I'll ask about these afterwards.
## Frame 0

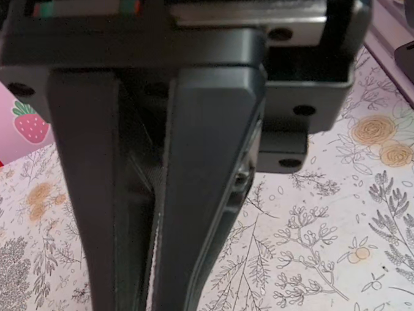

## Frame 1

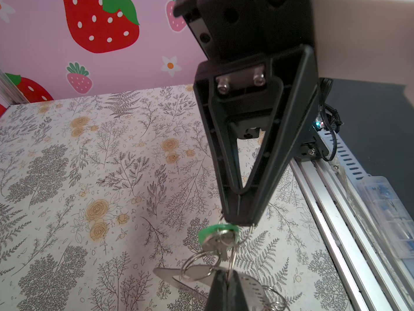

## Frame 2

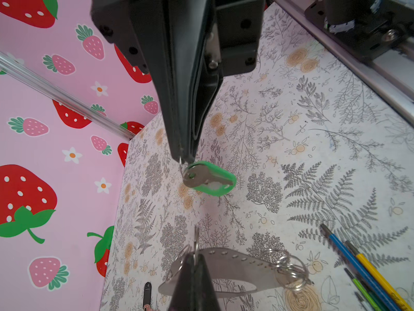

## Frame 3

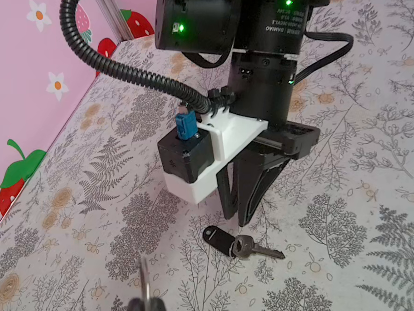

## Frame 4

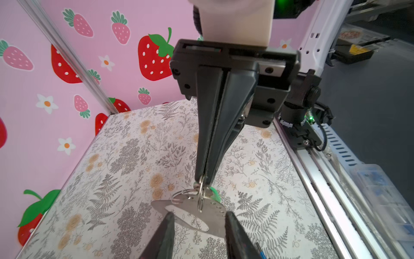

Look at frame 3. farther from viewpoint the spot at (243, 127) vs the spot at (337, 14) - The spot at (337, 14)
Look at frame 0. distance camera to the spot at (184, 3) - 4.3 in
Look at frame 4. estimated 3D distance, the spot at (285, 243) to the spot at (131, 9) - 29.7 in
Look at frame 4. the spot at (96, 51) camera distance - 23.4 in
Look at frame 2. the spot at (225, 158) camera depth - 15.0 in
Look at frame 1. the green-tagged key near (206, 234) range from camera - 3.8 in
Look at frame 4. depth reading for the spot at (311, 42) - 12.1 in
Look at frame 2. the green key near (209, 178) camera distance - 4.3 in
